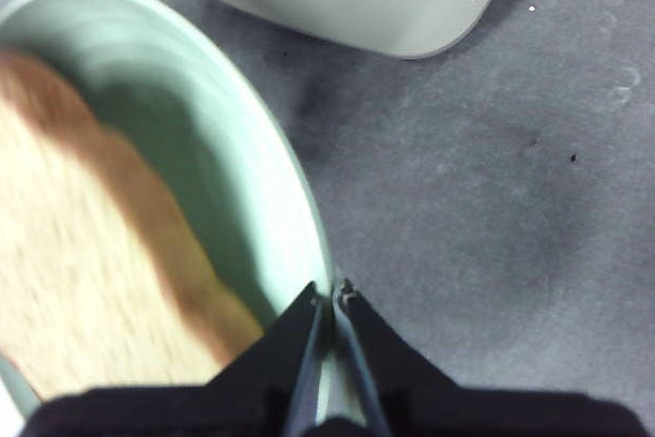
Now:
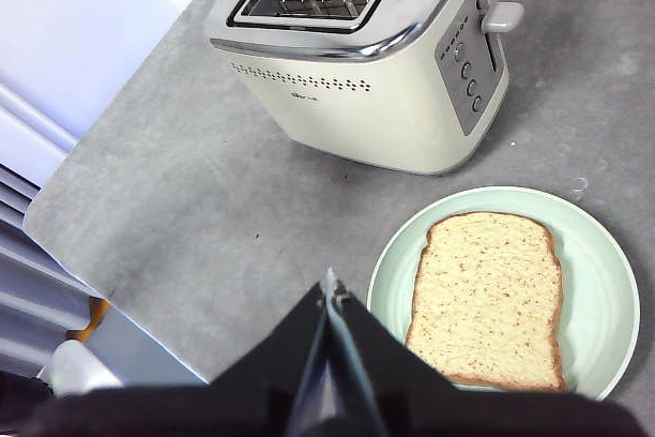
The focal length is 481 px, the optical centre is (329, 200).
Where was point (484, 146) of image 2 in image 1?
[490, 11]
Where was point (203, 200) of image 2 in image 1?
hidden
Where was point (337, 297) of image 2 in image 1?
on the gripper
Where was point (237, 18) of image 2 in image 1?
out of view
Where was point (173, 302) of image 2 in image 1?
hidden
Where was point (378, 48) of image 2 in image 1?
out of view
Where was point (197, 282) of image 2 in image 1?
hidden
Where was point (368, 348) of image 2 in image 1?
on the gripper
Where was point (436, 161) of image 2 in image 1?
[420, 39]
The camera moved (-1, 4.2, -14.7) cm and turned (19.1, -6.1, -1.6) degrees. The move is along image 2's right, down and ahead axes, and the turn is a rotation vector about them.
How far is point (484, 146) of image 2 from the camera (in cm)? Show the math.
Match in image 1: (490, 11)
Lens distortion: small
With the camera's turn undone = (490, 11) rotated by (-19.1, 6.1, 1.6) degrees = (539, 181)
Parallax in x = 539 - 484 = 55 px
Pixels from centre = 539 - 329 = 210 px
Depth = (focal length × move right - pixels from centre × move ahead) / parallax = (481 × (-1) - 210 × (-14.7)) / 55 = (-481 - (-3087)) / 55 = 2606 / 55 = 47.4 cm
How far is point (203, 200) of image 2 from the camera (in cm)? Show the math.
Match in image 1: hidden, so can't triangulate
Estimated depth ≈ 62.1 cm
